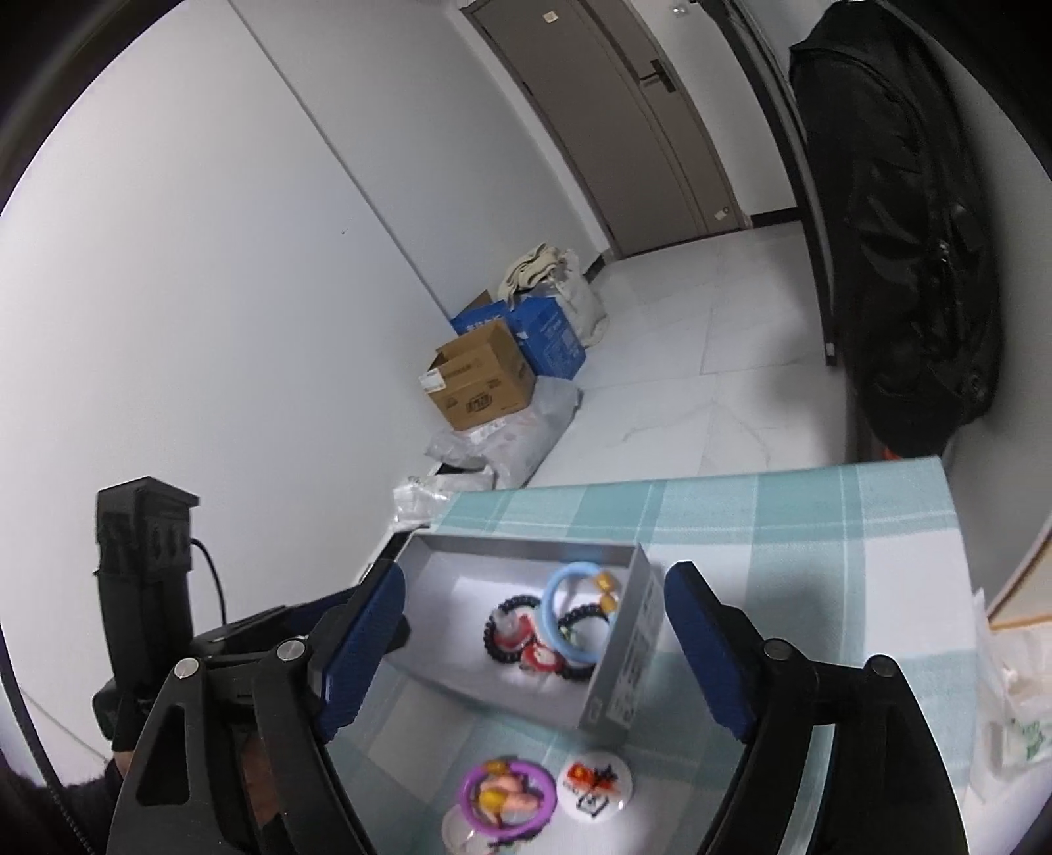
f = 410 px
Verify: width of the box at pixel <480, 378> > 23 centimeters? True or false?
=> true
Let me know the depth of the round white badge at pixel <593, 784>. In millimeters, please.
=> 154 millimeters
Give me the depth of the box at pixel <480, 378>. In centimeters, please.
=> 110.1 centimeters
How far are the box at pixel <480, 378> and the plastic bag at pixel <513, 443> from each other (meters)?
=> 0.206 meters
